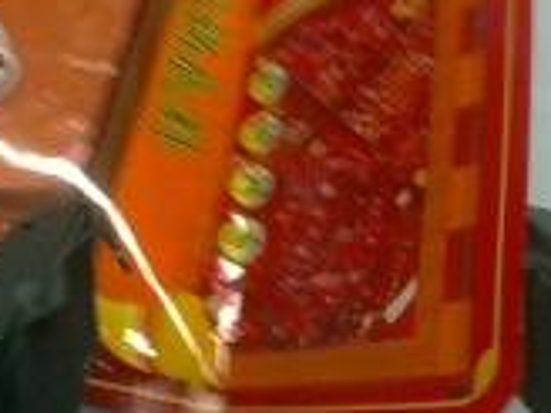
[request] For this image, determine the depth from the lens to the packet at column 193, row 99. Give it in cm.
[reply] 15.0 cm
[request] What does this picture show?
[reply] It shows a blurry close-up of a glossy red and orange package beside another orange item.
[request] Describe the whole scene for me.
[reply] A shiny red and orange package with a row of round yellow marks fills much of the blurry view. Another orange item with a glossy surface is at the left, and dark shapes show at the lower left and right edges. A pale background is visible on the right.
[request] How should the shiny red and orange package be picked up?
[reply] Grip it gently by its edges so the packaging isn't crushed or torn.
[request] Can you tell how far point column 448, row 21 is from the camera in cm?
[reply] 13.2 cm
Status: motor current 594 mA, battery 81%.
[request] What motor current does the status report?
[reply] The motor current is reported as 594 mA.
